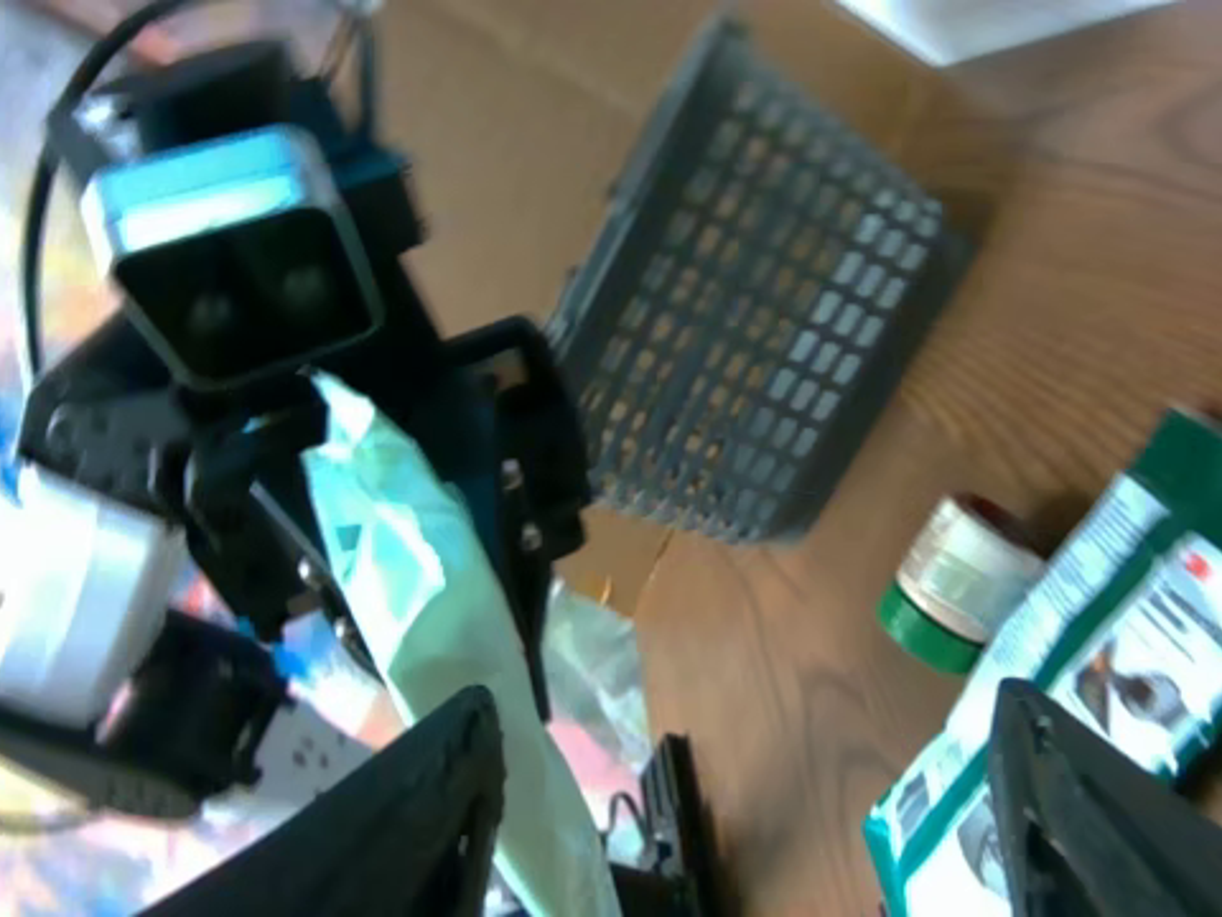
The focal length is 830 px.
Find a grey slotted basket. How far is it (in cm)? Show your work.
Pixel: (765, 281)
Opposite edges: (622, 507), (845, 127)
Size in pixels = sqrt((845 - 622)^2 + (507 - 127)^2) = 441 px
True size ≈ 35.4 cm
Depth = focal length * true size / size in pixels = 830 * 35.4 / 441 = 66.6 cm
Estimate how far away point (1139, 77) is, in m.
0.59
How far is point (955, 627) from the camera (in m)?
0.45
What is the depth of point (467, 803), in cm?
8.4
